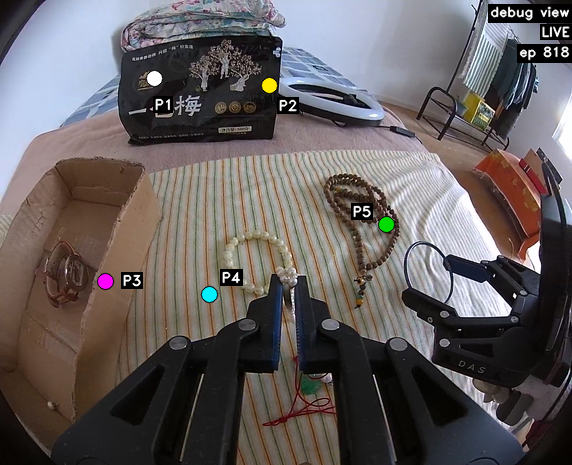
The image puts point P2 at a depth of 10 inches.
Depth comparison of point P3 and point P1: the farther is point P1.
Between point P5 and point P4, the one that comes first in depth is point P4.
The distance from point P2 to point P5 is 9 inches.
